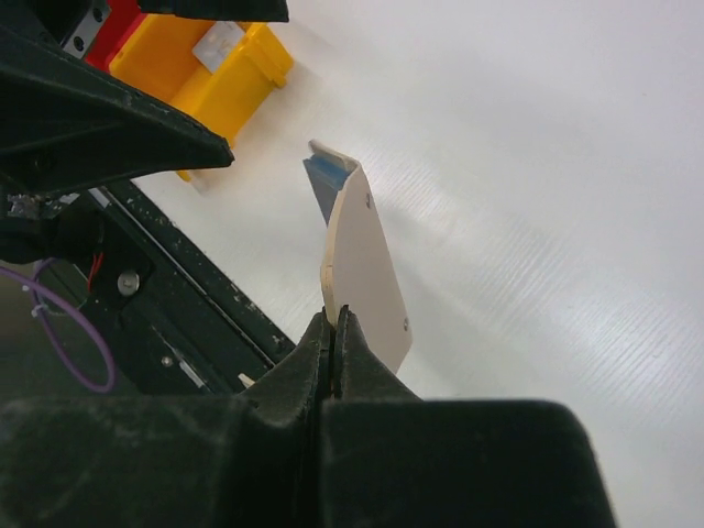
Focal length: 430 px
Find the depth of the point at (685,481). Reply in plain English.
The depth is 31.6 cm.
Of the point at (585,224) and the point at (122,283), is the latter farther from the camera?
yes
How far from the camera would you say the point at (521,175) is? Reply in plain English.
37.7 cm from the camera.
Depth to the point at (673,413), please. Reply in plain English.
Approximately 32.3 cm.
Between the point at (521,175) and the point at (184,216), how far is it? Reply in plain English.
I'd say 35.0 cm.
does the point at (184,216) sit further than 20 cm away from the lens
yes
